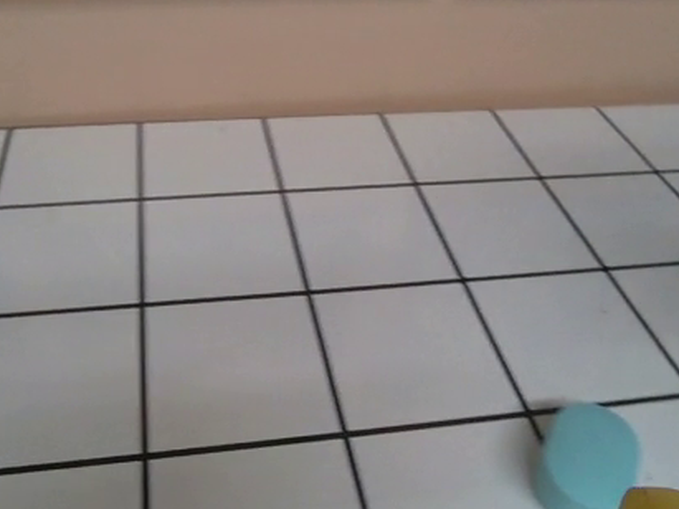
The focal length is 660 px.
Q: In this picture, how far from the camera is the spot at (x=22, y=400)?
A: 0.318 meters.
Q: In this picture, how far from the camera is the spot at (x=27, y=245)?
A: 0.400 meters.
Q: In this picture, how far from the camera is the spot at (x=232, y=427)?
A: 0.323 meters.
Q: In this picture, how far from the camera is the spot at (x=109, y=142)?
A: 0.491 meters.
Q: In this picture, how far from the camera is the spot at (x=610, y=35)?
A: 0.581 meters.
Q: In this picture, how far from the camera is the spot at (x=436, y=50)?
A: 0.548 meters.
